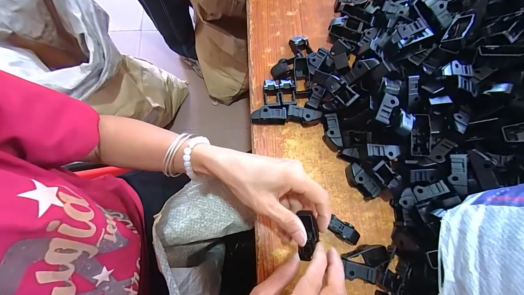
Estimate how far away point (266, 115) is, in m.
0.32
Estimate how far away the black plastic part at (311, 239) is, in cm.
24.0
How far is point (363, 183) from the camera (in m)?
0.30
